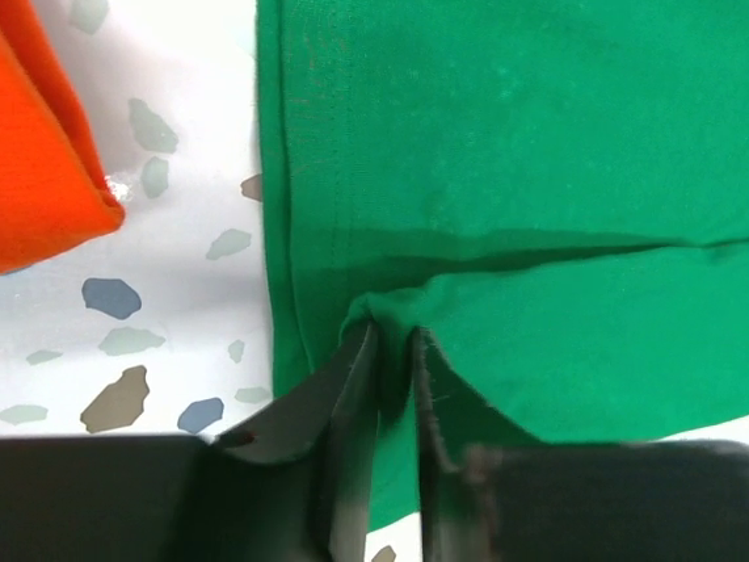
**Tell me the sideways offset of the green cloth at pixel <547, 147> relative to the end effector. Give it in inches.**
2.1 inches right or so.

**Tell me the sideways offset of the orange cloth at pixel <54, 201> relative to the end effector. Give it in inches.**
2.5 inches left or so.

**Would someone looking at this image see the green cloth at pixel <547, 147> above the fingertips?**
Yes.

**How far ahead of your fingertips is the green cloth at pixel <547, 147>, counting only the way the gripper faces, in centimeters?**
Approx. 6.8 centimeters.

